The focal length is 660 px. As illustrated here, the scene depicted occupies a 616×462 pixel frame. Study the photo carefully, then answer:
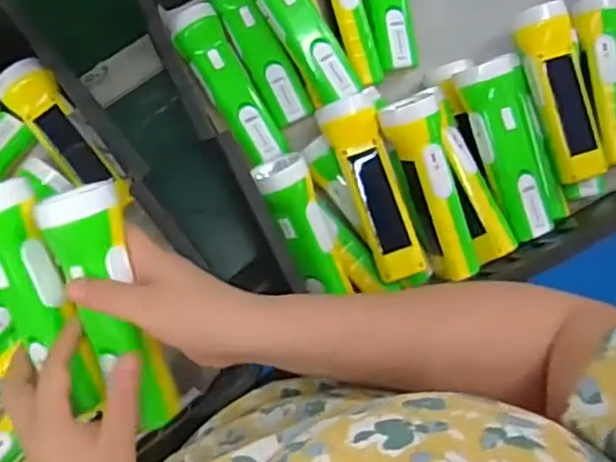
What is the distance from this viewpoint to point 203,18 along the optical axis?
65.2 cm

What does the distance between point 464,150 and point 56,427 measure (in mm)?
428

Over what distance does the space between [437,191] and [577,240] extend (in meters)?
0.129

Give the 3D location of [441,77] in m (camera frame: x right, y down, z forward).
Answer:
(0.133, -0.157, 0.667)

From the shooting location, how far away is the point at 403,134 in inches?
23.65

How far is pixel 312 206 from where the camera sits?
1.959 feet

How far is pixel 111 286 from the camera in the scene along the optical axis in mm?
421

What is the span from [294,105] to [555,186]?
273 mm

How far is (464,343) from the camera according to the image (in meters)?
0.455

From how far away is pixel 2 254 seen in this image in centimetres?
43.8

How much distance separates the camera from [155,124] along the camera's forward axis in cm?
69.4

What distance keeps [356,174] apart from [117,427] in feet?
0.996

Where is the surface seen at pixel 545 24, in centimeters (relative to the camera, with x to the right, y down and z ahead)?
(23.0, -20.3, 64.6)

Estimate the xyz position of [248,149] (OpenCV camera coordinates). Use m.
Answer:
(-0.059, -0.082, 0.646)

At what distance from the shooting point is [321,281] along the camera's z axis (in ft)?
2.015

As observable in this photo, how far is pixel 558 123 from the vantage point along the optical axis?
651 millimetres
